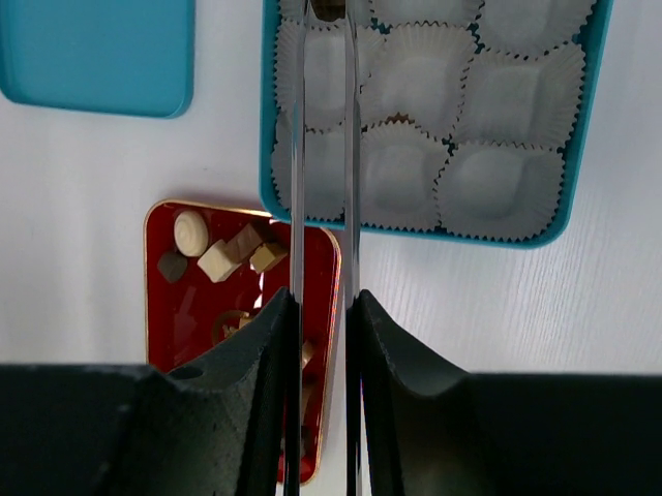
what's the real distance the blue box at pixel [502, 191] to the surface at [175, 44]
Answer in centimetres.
26.3 centimetres.
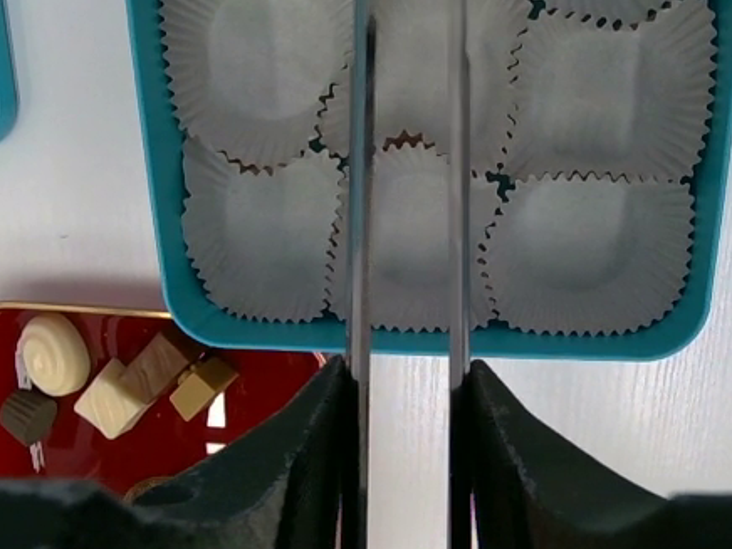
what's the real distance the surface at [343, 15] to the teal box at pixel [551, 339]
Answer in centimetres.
13.6 centimetres.
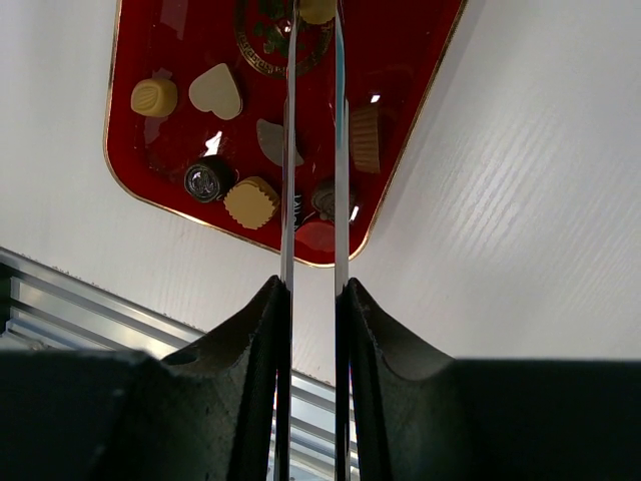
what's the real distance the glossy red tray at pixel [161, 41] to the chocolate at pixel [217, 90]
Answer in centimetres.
4.8 centimetres.
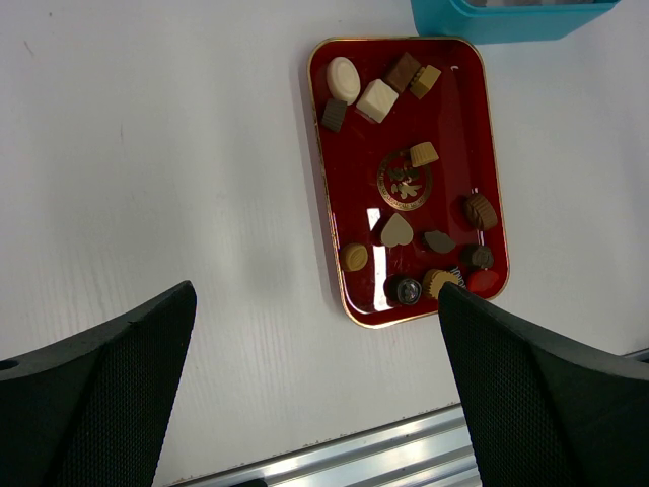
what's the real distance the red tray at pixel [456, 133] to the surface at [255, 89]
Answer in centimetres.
18.7 centimetres.
